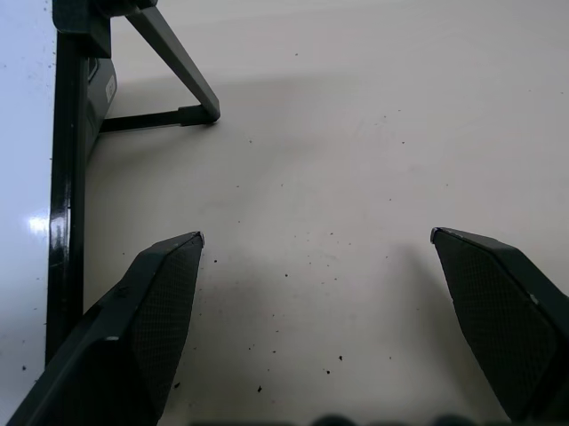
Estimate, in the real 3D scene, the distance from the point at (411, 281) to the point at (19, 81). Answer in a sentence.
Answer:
They're about 122mm apart.
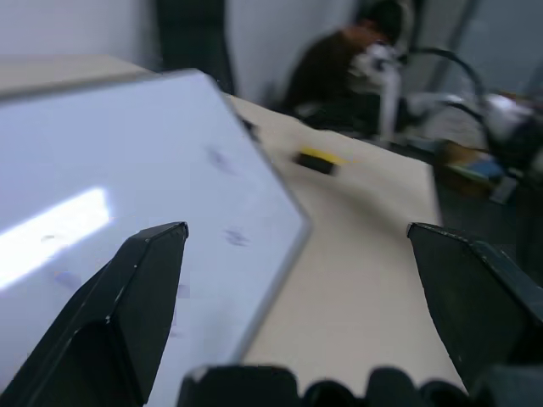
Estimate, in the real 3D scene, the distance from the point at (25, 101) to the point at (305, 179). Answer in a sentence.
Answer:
They're about 337mm apart.
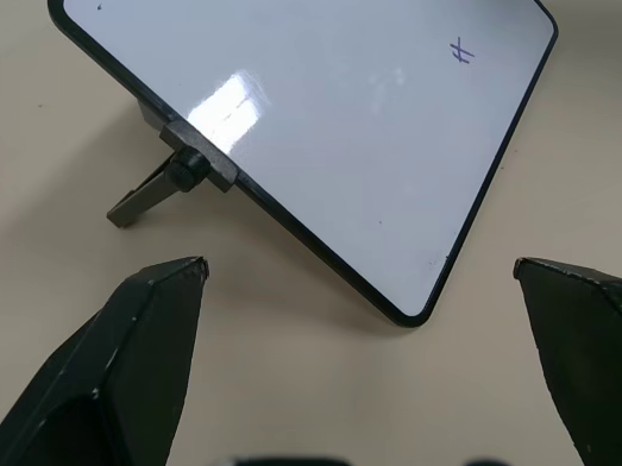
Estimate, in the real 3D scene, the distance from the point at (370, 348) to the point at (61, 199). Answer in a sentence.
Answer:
They're about 188mm apart.
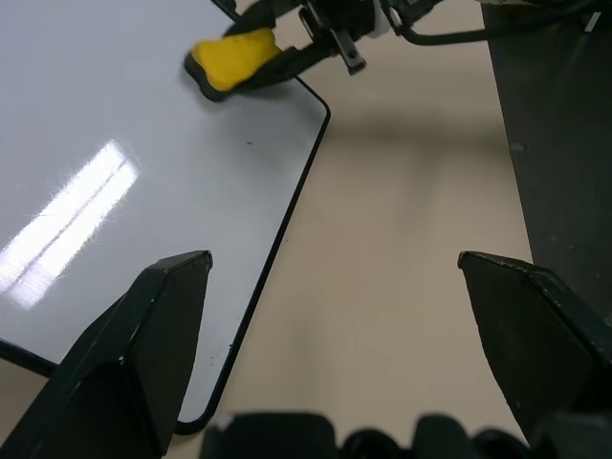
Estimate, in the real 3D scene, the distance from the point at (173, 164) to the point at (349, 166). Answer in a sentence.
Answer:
They're about 129mm apart.
